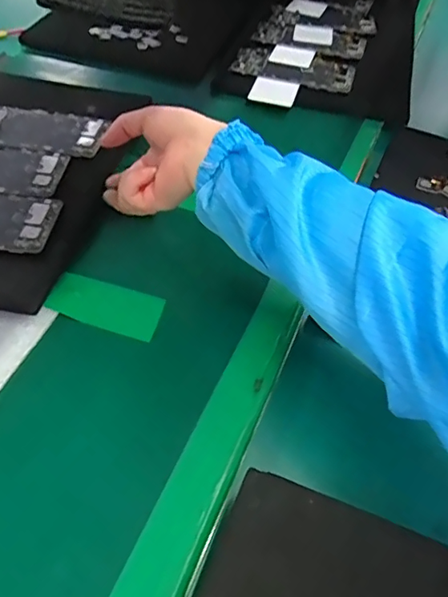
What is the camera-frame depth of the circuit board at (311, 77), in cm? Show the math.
Opposite edges: (235, 57), (353, 79)
Real size across the line of sight ≈ 15.9 cm
Size in the image = √((353 - 235)² + (79 - 57)²) = 120 px
Focal length ≈ 530 px
Depth = focal length · real size / size in the image = 530 · 15.9 / 120 = 70.2 cm
